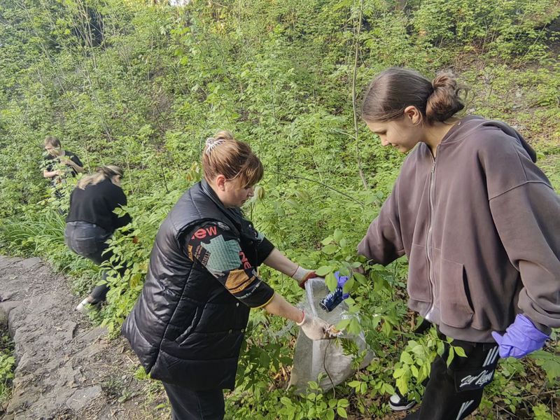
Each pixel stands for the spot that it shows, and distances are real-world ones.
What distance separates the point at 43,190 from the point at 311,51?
7.06 metres

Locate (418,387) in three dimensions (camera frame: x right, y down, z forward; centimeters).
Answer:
(86, 110, 210)

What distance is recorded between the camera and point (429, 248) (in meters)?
1.52

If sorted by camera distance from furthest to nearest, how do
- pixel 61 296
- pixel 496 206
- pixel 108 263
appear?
pixel 61 296, pixel 108 263, pixel 496 206

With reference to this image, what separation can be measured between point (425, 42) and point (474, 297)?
336 inches

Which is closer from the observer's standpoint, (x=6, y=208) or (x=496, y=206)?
(x=496, y=206)

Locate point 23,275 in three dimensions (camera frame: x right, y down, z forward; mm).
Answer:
(-4006, 1022, 5293)

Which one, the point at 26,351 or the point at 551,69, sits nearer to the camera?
the point at 26,351

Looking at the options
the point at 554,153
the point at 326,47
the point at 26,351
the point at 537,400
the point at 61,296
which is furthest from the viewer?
the point at 326,47

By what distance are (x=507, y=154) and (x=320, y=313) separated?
1.27 meters

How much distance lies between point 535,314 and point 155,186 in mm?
4142

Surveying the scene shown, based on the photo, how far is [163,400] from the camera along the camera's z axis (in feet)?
9.12

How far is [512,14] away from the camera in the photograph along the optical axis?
27.4ft

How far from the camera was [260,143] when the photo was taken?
3.70 meters

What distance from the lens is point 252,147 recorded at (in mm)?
3664

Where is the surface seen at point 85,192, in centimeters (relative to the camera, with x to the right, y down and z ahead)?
(-210, -19, 367)

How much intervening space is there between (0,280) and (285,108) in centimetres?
501

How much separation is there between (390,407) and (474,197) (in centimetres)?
168

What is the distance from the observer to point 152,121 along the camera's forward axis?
896cm

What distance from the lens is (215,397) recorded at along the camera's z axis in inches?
75.9

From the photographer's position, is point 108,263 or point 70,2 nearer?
point 108,263

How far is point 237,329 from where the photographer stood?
1.75 m

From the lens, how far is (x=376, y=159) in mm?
5023
